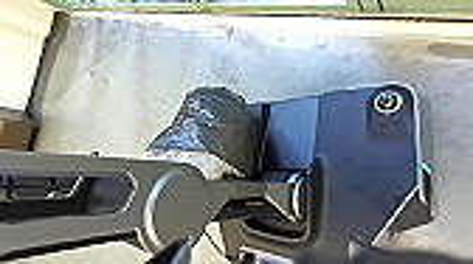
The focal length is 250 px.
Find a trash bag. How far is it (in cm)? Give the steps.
Position in the image: (206, 139)
Edges: (175, 119), (255, 146)
Span in pixels = sqrt((255 - 175)^2 + (146 - 119)^2) = 84 px
True span ≈ 22.2 cm
Distance from the camera = focal length * true span / span in pixels = 250 * 22.2 / 84 = 66.1 cm
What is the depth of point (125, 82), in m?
1.954
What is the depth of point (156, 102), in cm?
164.5
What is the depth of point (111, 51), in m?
2.201
